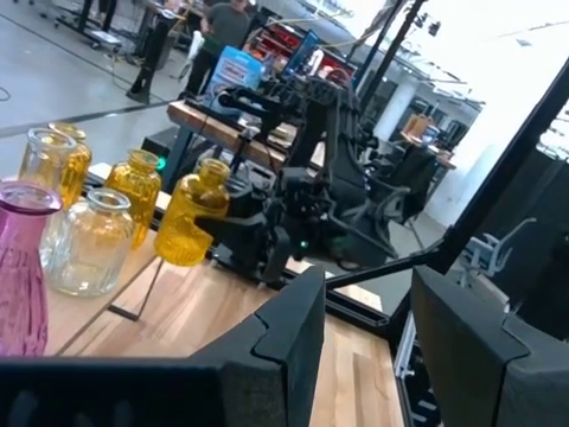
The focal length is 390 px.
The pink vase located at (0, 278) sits 246 mm from the gripper's fingertips.
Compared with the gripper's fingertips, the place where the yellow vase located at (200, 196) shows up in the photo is higher.
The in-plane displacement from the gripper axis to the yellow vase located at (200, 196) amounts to 166 mm to the left and 70 mm down.
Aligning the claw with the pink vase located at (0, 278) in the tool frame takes 215 mm to the left and 58 mm down.
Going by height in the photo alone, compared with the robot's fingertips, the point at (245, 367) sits lower.
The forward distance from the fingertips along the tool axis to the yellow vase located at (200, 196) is 314 mm.
